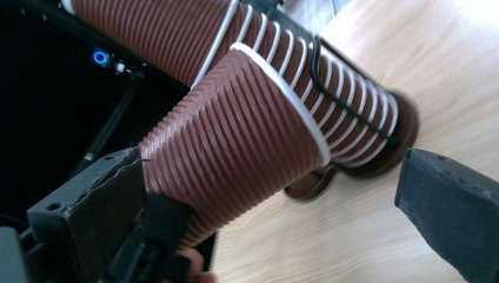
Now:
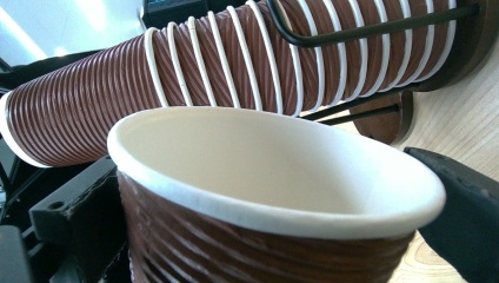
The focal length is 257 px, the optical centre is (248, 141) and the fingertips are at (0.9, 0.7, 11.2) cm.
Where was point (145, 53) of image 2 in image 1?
[225, 12]
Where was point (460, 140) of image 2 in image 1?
[345, 216]
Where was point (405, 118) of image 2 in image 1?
[319, 187]
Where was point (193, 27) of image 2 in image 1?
[265, 23]
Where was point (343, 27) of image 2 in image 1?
[340, 96]
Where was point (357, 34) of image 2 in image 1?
[344, 106]
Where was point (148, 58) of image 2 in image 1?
[226, 17]
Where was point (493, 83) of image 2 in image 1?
[380, 190]
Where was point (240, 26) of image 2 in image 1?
[292, 48]
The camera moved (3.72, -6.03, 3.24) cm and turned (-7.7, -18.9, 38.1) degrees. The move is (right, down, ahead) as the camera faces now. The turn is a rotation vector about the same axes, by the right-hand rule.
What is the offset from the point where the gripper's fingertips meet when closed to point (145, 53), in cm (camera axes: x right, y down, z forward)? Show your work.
In image 1: (225, 12)
Lens distortion: small
Without the rotation = (225, 12) rotated by (7.7, 18.9, -38.1) degrees = (215, -10)
Disparity in x = 215 − 145 = 70 px
Pixels from centre = 215 − 248 = -33 px
Depth = (focal length × move right − pixels from centre × move ahead) ÷ disparity = (257 × 3.72 − (-33) × 3.24) ÷ 70 = (956.04 − (-106.92)) ÷ 70 = 1062.96 ÷ 70 = 15.2 cm
Right of the camera = (x − centre x) × depth ÷ focal length = (145 − 248) × 15.2 ÷ 257 = -6.1 cm
Down from the camera = (y − centre y) × depth ÷ focal length = (53 − 141) × 15.2 ÷ 257 = -5.2 cm
Offset = (right, down, depth) − fingertips = (-6.1, -5.2, 15.2) − (0.9, 0.7, 11.2) = (-7.0, -5.9, 4.0) cm
Would the fingertips close on that exact spot? no
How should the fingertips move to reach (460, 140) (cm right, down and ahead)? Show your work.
In image 1: (345, 216)
Lens distortion: small
Without the rotation = (345, 216) rotated by (7.7, 18.9, -38.1) degrees = (474, 72)
Disparity in y = 72 − 140 = -68 px
Pixels from centre = 72 − 141 = -69 px
Depth = (focal length × move down − pixels from centre × move ahead) ÷ disparity = (257 × (-6.03) − (-69) × 3.24) ÷ (-68) = (-1549.71 − (-223.56)) ÷ (-68) = -1326.15 ÷ (-68) = 19.5 cm
Right of the camera ≈ 16.3 cm
Down from the camera ≈ 0.0 cm
Offset = (right, down, depth) − fingertips = (16.3, 0.0, 19.5) − (0.9, 0.7, 11.2) = (15.4, -0.7, 8.3) cm
Would the fingertips close on that exact spot? no
